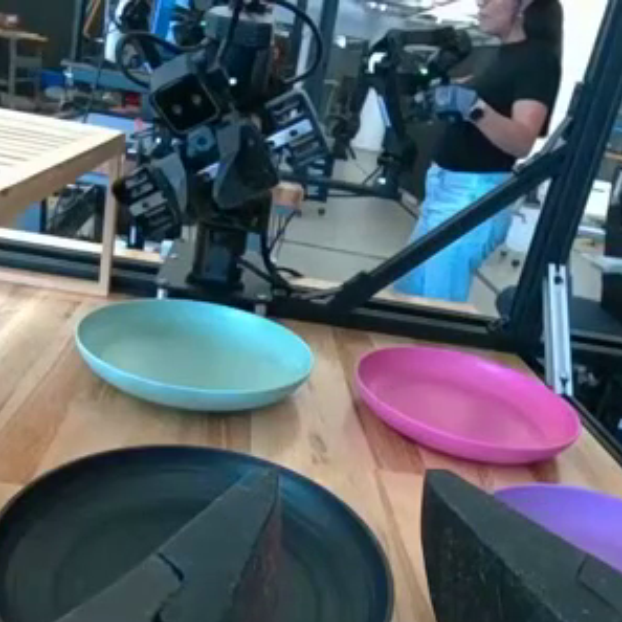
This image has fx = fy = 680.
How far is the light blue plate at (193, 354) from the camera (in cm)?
55.9
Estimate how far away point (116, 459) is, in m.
0.402
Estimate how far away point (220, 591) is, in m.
0.065
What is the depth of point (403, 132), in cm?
206.6
